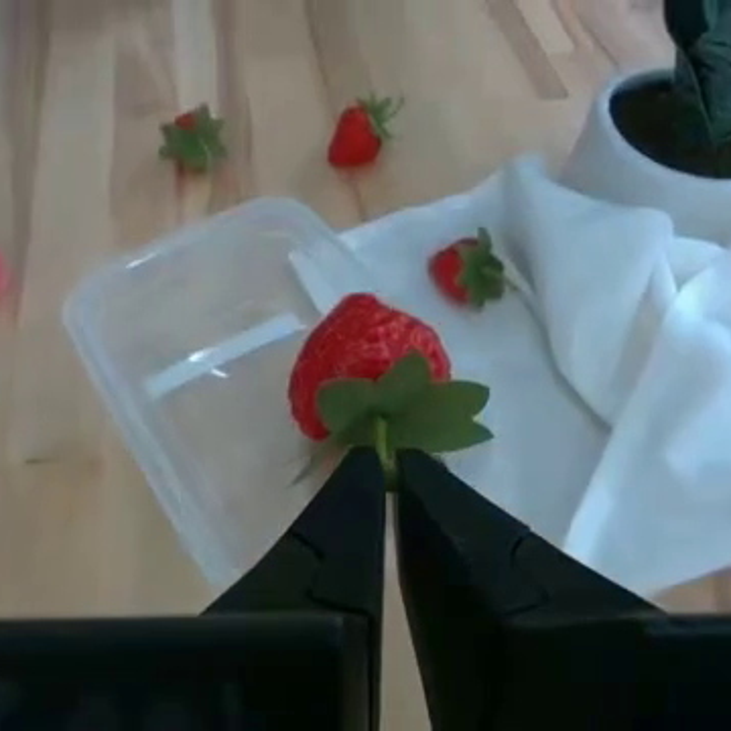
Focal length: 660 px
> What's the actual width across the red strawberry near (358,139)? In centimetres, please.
Something like 3.0 cm.
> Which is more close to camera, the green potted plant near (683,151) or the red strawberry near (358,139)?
Should be the green potted plant.
